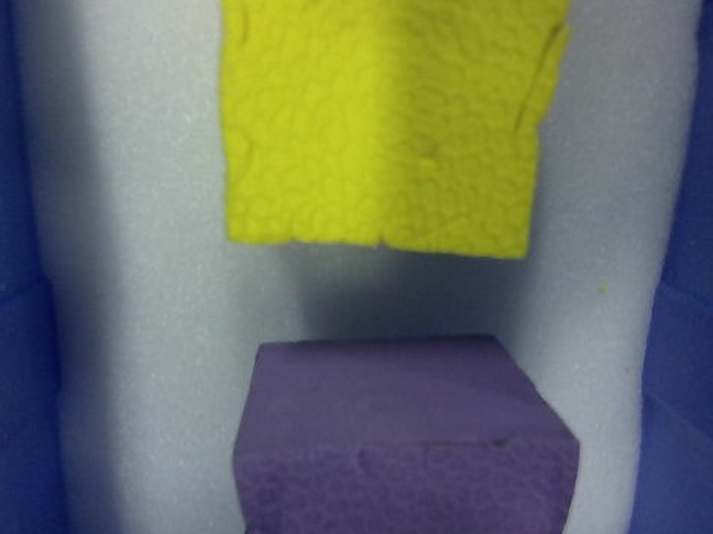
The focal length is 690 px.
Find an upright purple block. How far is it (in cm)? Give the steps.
Position in the image: (403, 491)
Endpoints: (240, 504), (569, 504)
Size in pixels = 569 − 240 = 329 px
True size ≈ 6.0 cm
Depth = focal length × true size ÷ size in pixels = 690 × 6.0 ÷ 329 = 12.6 cm
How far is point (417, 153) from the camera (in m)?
0.129
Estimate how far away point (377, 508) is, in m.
0.123
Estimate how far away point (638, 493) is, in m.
0.220
